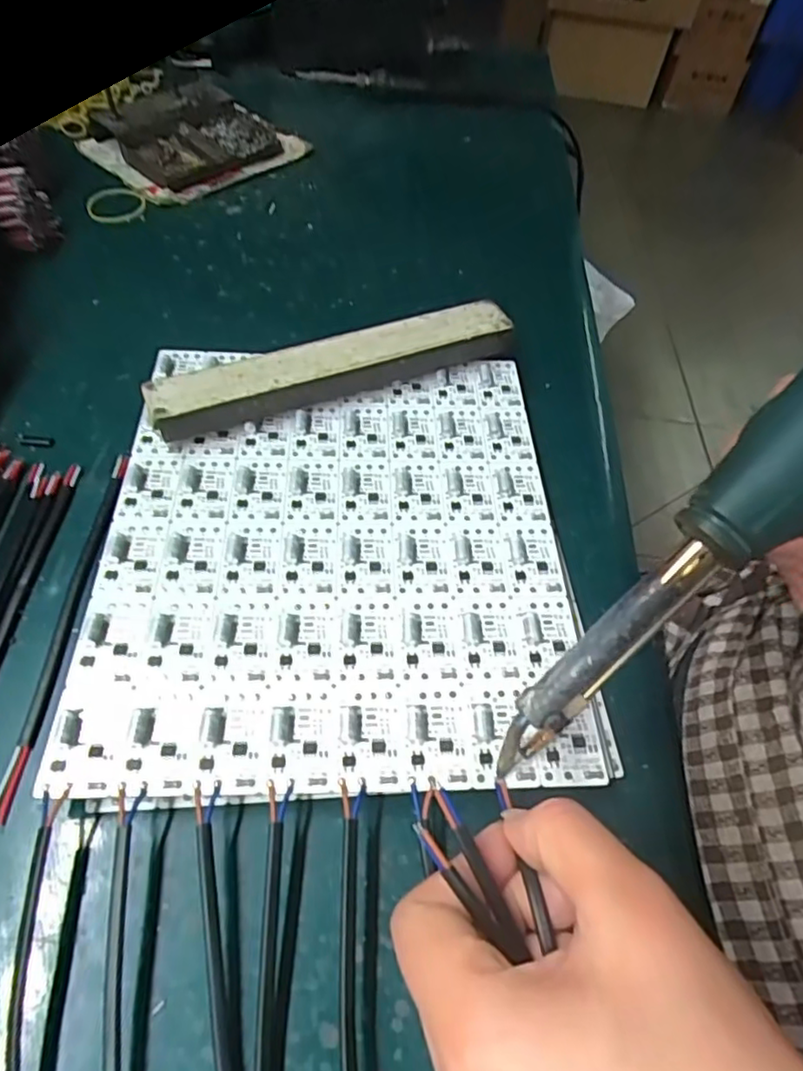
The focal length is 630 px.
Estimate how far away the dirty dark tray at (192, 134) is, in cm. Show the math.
Endpoints: (75, 143), (311, 152)
Real size ≈ 19.6 cm
Size in pixels = √((311 - 75)² + (152 - 143)²) = 236 px
Depth = focal length · real size / size in pixels = 630 · 19.6 / 236 = 52.3 cm
